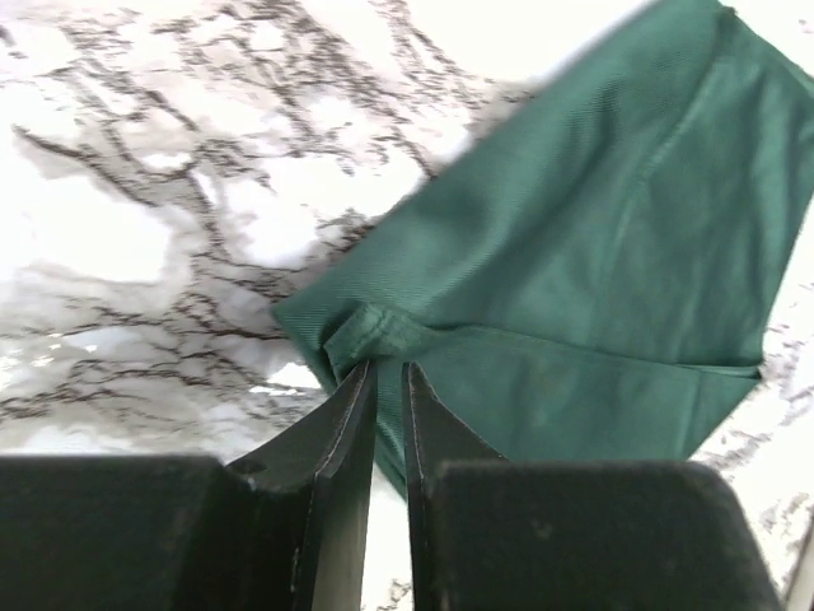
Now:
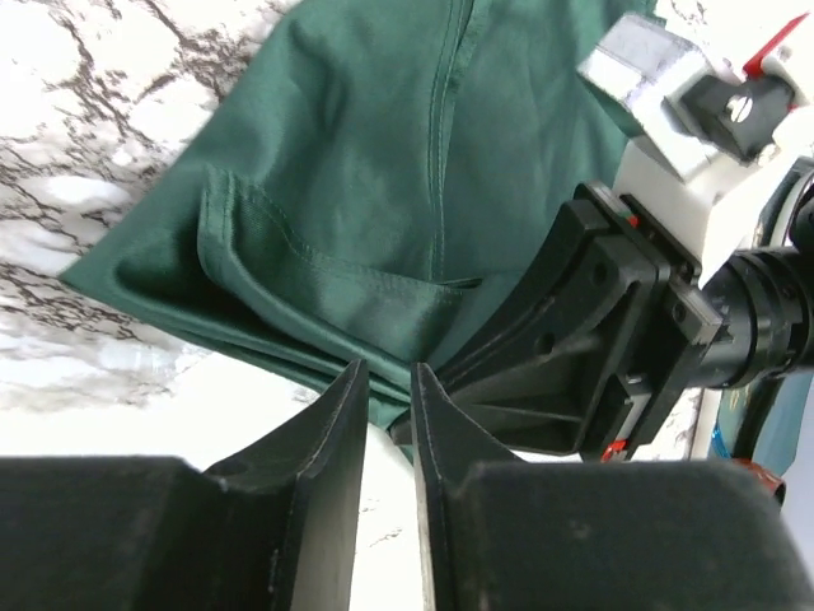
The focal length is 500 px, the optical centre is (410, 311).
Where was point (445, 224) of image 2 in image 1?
[607, 313]
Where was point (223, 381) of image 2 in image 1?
hidden
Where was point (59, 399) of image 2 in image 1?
hidden
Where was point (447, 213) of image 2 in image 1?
[611, 302]
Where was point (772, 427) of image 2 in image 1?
out of view
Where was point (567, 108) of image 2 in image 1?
[737, 205]
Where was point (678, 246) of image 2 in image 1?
out of view
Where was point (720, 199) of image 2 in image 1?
out of view
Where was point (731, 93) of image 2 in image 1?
out of view
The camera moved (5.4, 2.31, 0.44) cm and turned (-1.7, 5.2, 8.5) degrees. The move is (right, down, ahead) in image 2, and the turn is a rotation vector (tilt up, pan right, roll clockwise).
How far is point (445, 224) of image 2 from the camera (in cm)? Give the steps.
Match in image 1: (607, 313)
Lens distortion: small
With the camera's turn undone = (607, 313) rotated by (1.7, -5.2, -8.5) degrees = (554, 273)
Parallax in x = 554 - 445 = 109 px
Pixels from centre = 554 - 410 = 144 px
Depth = (focal length * move right - pixels from centre * move ahead) / parallax = (500 * 5.4 - 144 * 0.44) / 109 = (2700 - 63.36) / 109 = 2636.64 / 109 = 24.2 cm
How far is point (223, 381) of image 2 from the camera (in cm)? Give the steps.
Match in image 1: hidden, so can't triangulate
Depth ~ 19.2 cm
